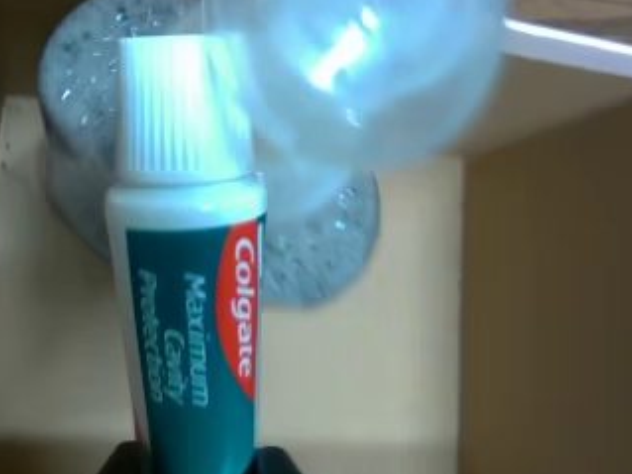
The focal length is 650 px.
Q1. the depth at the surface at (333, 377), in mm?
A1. 243 mm

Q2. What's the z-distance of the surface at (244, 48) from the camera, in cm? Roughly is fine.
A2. 7 cm

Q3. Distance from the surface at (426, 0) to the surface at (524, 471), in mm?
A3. 194 mm

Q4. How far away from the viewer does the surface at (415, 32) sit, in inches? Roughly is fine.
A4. 3 in

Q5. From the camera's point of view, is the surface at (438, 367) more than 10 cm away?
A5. Yes

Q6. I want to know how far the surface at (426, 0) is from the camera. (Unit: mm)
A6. 72 mm

